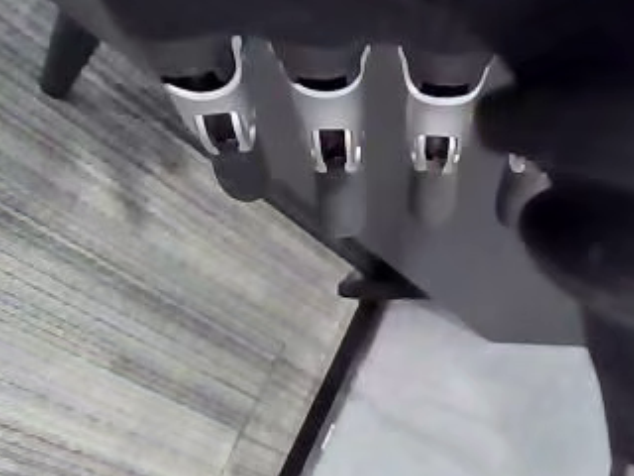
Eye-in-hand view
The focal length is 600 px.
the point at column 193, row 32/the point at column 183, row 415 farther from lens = point at column 183, row 415
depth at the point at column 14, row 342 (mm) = 572
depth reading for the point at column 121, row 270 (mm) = 624
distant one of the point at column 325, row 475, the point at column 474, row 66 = point at column 325, row 475
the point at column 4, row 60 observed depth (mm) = 584
